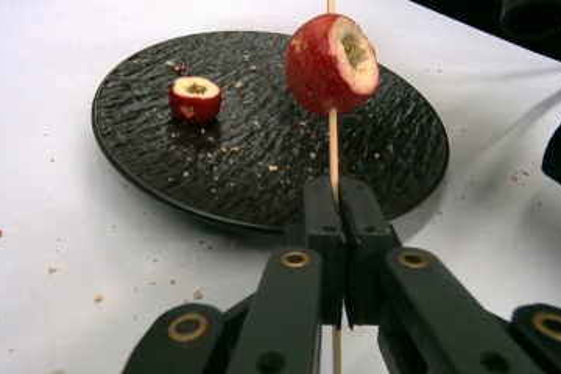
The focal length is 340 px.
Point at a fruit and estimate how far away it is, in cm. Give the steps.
Position in the image: (195, 92)
Edge pixels: (169, 99), (220, 99)
Size in pixels = 220 - 169 = 51 px
Actual size: about 2.8 cm
Depth = focal length * actual size / size in pixels = 340 * 2.8 / 51 = 18.7 cm
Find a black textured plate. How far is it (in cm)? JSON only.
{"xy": [226, 169], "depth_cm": 17.3}
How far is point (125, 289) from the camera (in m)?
0.133
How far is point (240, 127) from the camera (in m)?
0.205
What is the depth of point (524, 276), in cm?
16.7
